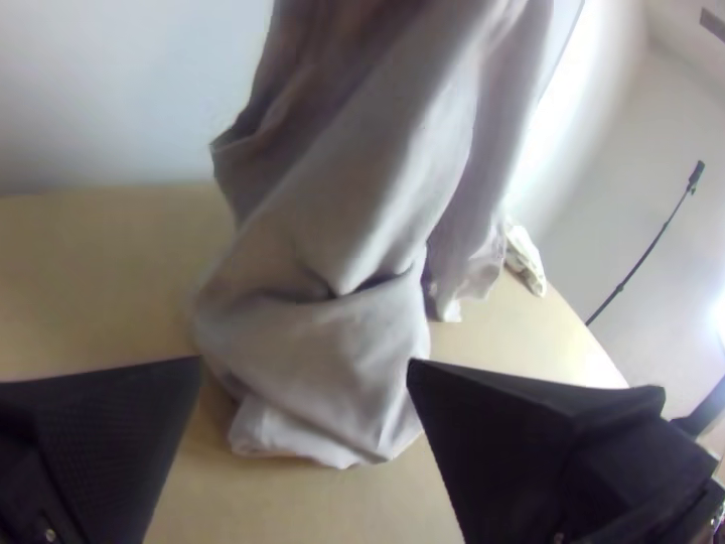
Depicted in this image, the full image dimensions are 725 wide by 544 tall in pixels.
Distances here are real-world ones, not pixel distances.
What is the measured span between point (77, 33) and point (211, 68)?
0.706 feet

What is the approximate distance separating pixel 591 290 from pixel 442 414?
6.378ft

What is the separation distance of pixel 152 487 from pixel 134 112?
20.32 inches

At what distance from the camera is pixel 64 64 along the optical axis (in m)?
0.267

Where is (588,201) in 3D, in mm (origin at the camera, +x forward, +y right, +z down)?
(1553, 1232, -369)

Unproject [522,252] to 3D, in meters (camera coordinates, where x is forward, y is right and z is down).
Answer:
(0.654, 0.327, -0.040)

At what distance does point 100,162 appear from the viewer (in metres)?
0.401

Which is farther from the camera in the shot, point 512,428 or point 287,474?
point 287,474

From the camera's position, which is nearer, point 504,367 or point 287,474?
point 287,474

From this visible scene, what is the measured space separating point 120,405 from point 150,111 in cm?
51.0

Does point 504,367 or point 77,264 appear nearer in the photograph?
point 77,264

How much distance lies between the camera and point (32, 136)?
295mm

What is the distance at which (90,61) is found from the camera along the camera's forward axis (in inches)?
11.44

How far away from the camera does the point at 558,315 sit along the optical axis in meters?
0.611

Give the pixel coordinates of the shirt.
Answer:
[329,344]

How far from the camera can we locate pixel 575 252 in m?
1.641

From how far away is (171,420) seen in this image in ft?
0.251

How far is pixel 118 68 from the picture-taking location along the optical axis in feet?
1.066
